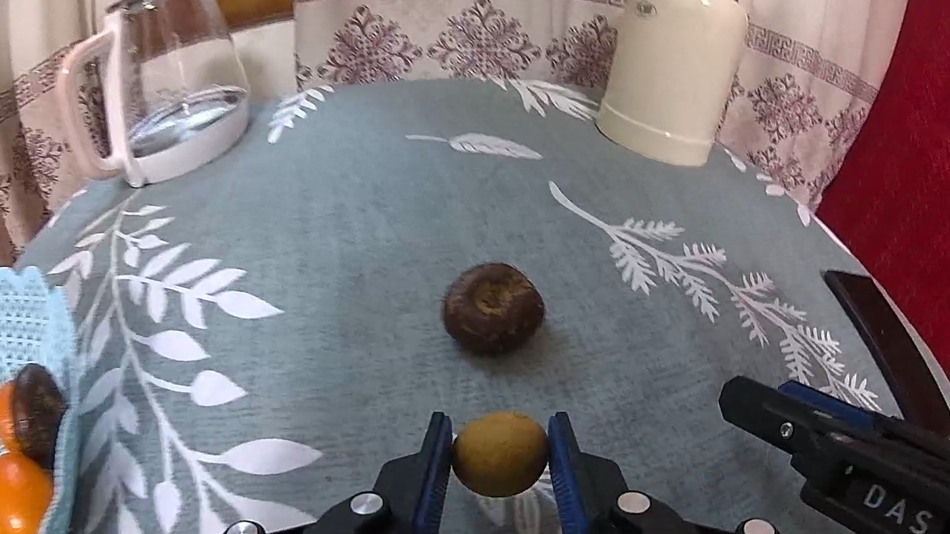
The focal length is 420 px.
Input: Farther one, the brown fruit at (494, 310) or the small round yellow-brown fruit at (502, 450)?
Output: That's the brown fruit.
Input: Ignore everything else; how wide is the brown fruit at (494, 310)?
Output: About 4.1 cm.
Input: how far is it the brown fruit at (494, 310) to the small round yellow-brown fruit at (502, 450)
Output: I get 7.4 cm.
